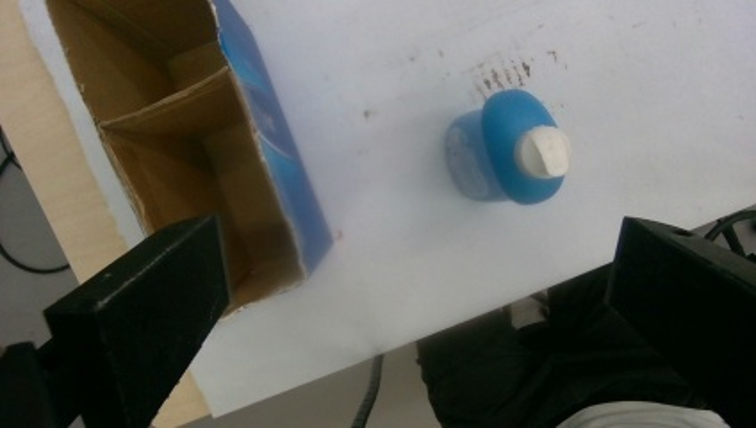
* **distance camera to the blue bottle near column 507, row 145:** 25.5 cm.
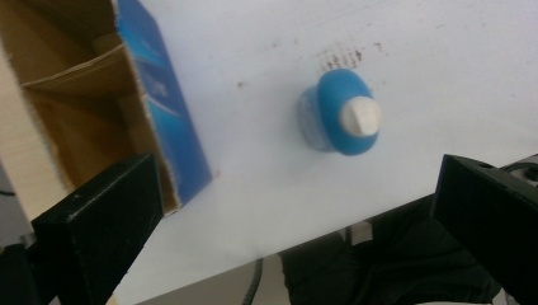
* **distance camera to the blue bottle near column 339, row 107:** 23.5 cm.
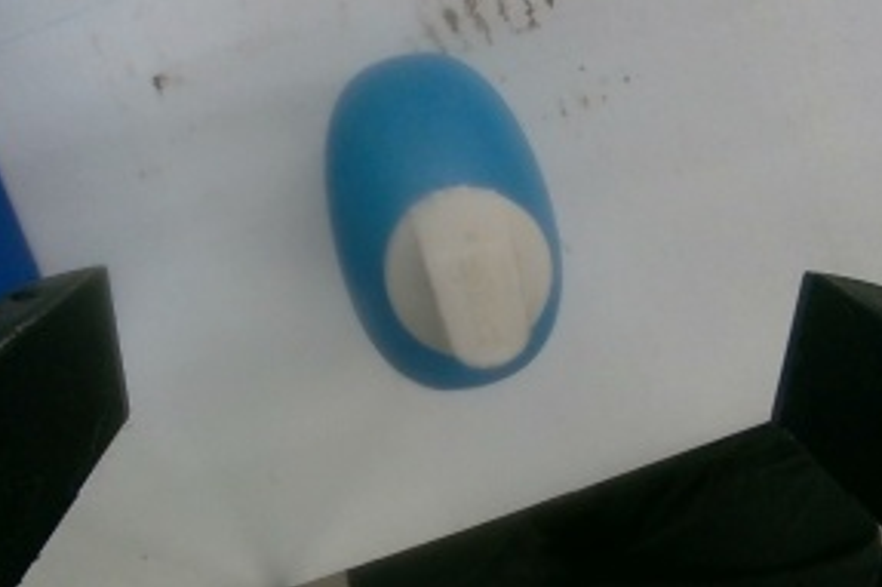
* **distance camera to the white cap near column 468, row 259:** 12.2 cm.
